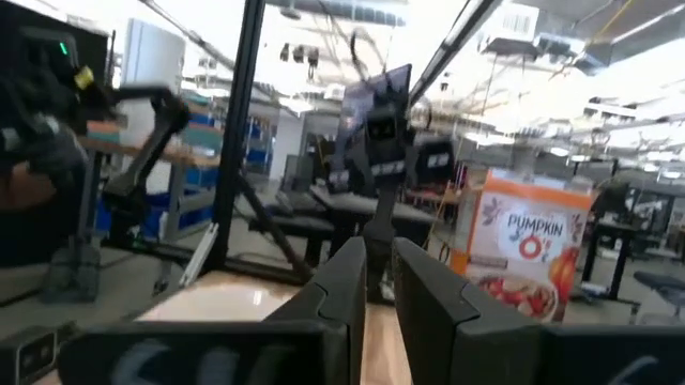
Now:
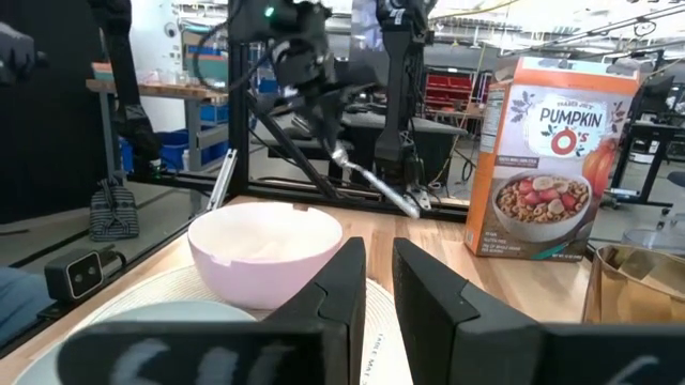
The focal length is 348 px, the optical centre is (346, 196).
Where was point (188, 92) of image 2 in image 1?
[177, 157]
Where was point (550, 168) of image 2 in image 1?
[518, 271]
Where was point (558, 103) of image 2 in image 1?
[523, 211]
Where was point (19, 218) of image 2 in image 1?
out of view
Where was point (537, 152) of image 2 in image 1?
[506, 255]
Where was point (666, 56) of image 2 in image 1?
[621, 163]
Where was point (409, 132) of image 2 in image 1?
[391, 220]
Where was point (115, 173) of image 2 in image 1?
[85, 230]
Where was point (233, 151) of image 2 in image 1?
[215, 225]
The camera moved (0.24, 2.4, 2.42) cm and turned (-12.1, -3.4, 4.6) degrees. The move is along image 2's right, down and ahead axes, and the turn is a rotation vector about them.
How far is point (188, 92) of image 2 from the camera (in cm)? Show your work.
Same point in image 1: (177, 157)
Lens distortion: small
Corrected for the turn = (177, 157) rotated by (12.1, 3.4, -4.6) degrees = (190, 95)
Shift in y = 95 - 92 = 3 px, too small to triangulate
Depth ≈ 244.5 cm
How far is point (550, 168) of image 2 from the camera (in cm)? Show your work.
Same point in image 1: (518, 271)
Lens distortion: small
Corrected for the turn = (518, 271) rotated by (12.1, 3.4, -4.6) degrees = (544, 183)
Shift in y = 183 - 168 = 15 px
Pixels from centre = 183 - 196 = -13 px
Depth = (focal length · move down - pixels from centre · move ahead) / shift = (348 · 2.4 - (-13) · 2.42) / 15 = (835.2 - (-31.46)) / 15 = 866.66 / 15 = 57.8 cm
